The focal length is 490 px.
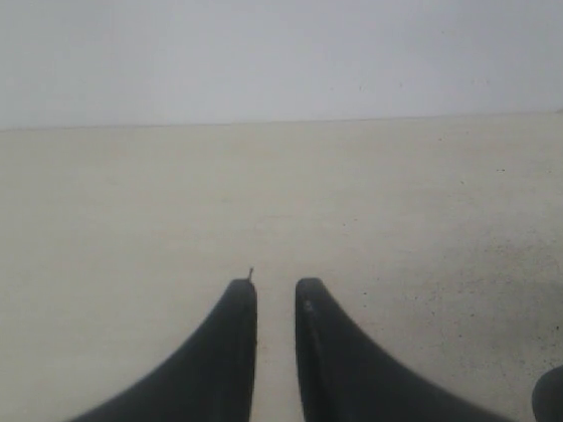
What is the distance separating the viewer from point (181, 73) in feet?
1.888

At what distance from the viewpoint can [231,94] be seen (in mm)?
595

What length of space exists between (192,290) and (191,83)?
302 millimetres

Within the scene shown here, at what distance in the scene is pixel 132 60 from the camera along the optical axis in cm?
56.3

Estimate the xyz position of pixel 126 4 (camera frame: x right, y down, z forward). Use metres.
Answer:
(-0.166, -0.221, 0.527)

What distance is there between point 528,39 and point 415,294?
0.380 m

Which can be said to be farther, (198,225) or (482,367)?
(198,225)

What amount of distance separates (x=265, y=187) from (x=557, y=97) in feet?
1.296

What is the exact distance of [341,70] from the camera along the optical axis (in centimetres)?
58.4

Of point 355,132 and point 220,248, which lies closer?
point 220,248

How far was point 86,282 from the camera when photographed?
0.376 meters

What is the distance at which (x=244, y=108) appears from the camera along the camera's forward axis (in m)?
0.605

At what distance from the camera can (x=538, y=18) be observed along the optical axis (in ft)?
1.832

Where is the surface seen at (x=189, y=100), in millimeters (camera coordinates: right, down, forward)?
(-111, -133, 595)

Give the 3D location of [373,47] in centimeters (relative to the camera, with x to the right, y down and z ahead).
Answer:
(10.6, -18.8, 56.9)

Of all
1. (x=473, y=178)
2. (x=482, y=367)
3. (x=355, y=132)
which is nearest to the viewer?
(x=482, y=367)

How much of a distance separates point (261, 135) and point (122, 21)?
0.645 ft

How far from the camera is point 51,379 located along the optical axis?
0.304 m

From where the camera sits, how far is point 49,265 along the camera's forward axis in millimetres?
392

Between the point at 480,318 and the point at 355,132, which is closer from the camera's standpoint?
the point at 480,318

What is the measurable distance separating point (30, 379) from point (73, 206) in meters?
0.194

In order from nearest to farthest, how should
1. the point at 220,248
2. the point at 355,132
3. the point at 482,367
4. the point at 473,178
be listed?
the point at 482,367 → the point at 220,248 → the point at 473,178 → the point at 355,132

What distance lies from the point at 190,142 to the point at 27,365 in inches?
12.53
